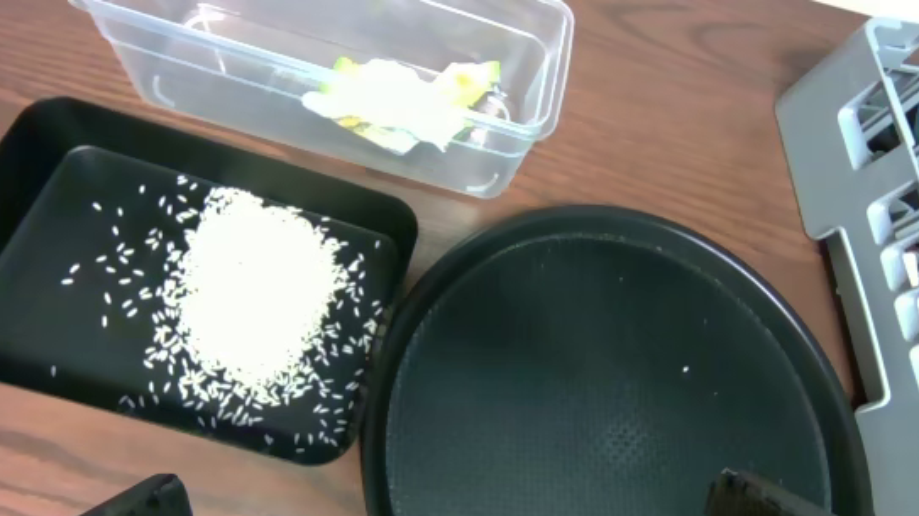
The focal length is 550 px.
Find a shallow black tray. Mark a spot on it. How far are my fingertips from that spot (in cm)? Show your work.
Where the fingertips would meet: pixel (448, 500), depth: about 9.5 cm
Shallow black tray: pixel (24, 295), depth: about 35.4 cm
Forward = object depth - fingertip depth = 35.4 - 9.5 = 25.9 cm
Right of the fingertips: about -27.9 cm
Down from the fingertips: about -4.1 cm
Total distance = sqrt(forward^2 + right^2 + down^2) = sqrt(25.9^2 + (-27.9)^2 + (-4.1)^2) = 38.3 cm
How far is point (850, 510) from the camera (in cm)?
39.8
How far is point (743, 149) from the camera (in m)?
0.516
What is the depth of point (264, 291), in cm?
38.4
